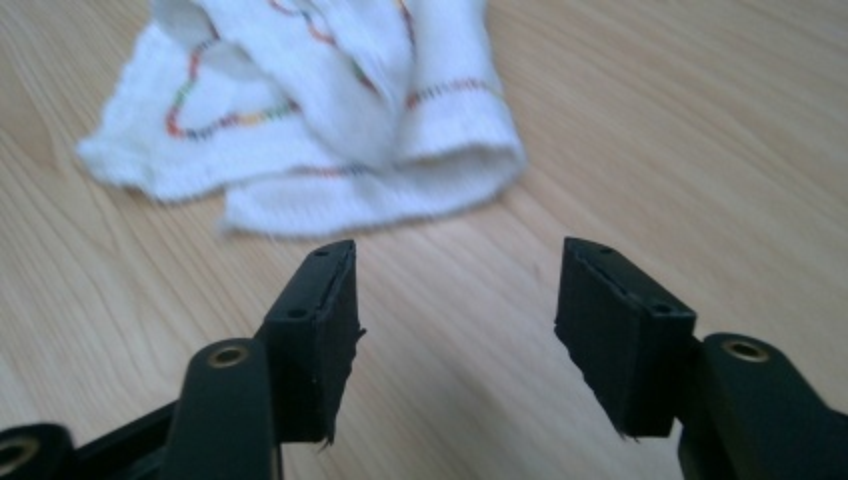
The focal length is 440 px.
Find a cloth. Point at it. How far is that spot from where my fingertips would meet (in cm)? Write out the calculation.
Where the fingertips would meet: at (457, 265), depth ~ 11.2 cm
Cloth: at (331, 121), depth ~ 16.6 cm
Forward = object depth - fingertip depth = 16.6 - 11.2 = 5.4 cm
Right of the fingertips ~ -4.4 cm
Down from the fingertips ~ -5.2 cm
Straight-line distance = sqrt(forward**2 + right**2 + down**2) = sqrt(5.4**2 + (-4.4)**2 + (-5.2)**2) = 8.7 cm
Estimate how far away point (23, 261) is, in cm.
14.3
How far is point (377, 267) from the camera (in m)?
0.151
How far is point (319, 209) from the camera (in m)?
0.160
